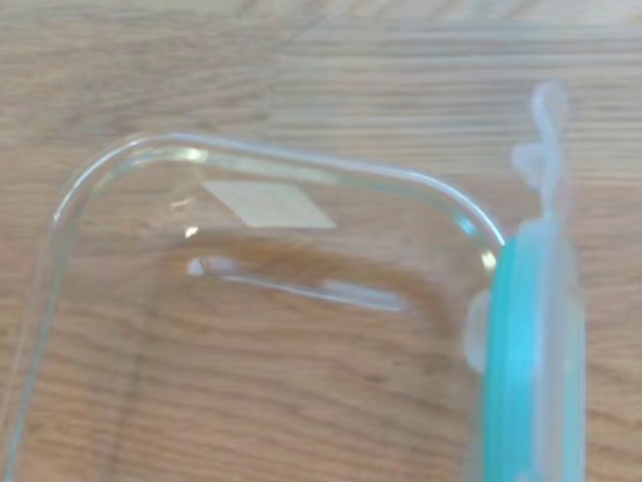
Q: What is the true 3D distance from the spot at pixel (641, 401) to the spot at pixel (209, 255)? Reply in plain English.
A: Measured point to point, the spot at pixel (641, 401) and the spot at pixel (209, 255) are 5.3 inches apart.
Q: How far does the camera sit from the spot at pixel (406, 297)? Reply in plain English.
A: The spot at pixel (406, 297) appears at a camera distance of 12.8 inches.
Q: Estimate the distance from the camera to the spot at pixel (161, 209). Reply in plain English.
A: Measured from the camera, the spot at pixel (161, 209) is 13.3 inches away.
